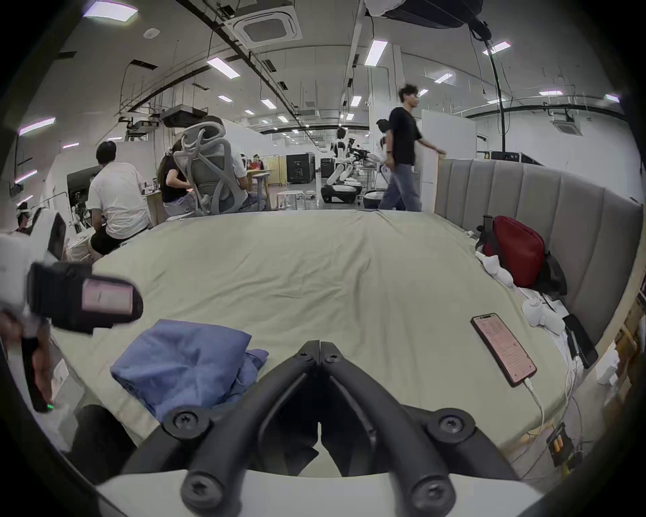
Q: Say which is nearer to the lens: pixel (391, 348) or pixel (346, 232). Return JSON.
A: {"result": "pixel (391, 348)"}
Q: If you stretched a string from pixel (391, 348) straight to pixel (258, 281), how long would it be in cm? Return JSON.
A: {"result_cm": 32.1}
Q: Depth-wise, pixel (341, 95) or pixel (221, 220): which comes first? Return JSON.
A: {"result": "pixel (221, 220)"}
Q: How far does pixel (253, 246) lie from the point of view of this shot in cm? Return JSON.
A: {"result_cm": 62.3}
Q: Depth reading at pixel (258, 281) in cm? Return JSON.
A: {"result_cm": 43.6}
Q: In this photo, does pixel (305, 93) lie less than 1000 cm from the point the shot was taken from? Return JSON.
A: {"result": true}
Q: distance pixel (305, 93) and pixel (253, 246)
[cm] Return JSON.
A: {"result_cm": 808.3}
